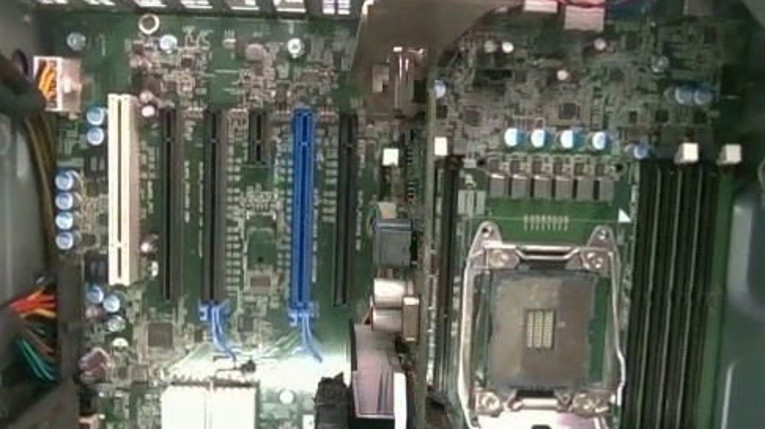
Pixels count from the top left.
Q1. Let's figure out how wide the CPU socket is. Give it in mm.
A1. 77mm

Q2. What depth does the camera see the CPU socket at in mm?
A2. 300mm

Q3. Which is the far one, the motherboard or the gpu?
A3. The motherboard

